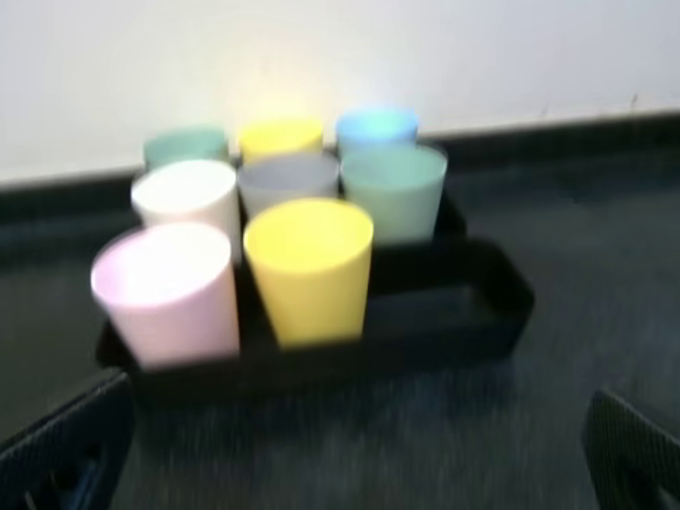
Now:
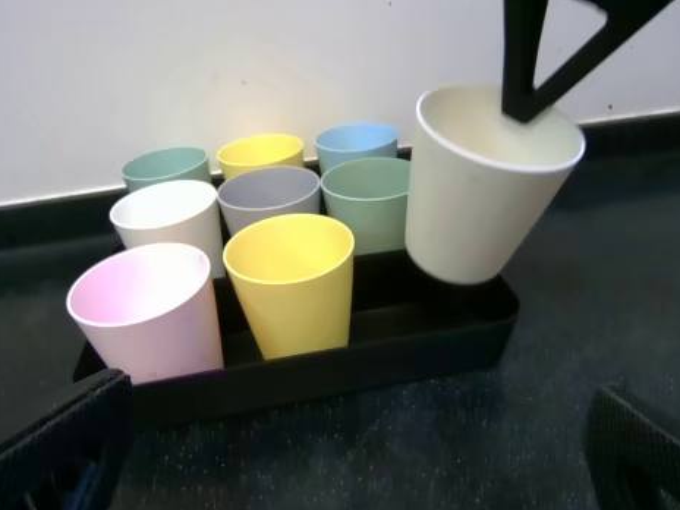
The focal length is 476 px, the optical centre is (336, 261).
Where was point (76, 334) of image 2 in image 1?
[97, 312]
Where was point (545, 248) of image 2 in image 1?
[561, 241]
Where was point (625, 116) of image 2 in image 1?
[648, 109]
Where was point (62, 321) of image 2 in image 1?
[81, 298]
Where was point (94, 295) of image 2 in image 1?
[115, 275]
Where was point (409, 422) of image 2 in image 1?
[420, 410]
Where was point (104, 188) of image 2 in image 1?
[124, 163]
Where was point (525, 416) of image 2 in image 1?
[535, 409]
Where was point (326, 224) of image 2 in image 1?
[344, 213]
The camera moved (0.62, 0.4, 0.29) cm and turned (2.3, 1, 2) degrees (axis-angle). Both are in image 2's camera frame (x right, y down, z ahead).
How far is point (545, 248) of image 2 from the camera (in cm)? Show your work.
In image 1: (561, 241)
Lens distortion: small
With the camera's turn undone = (561, 241) rotated by (-2.3, -1, -2) degrees = (550, 253)
Disparity in x = 550 - 545 = 5 px, too small to triangulate
Depth ≈ 41.7 cm
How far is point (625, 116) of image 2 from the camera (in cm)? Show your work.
In image 1: (648, 109)
Lens distortion: small
With the camera's turn undone = (648, 109) rotated by (-2.3, -1, -2) degrees = (628, 121)
Disparity in y = 121 - 116 = 5 px, too small to triangulate
Depth ≈ 56.8 cm
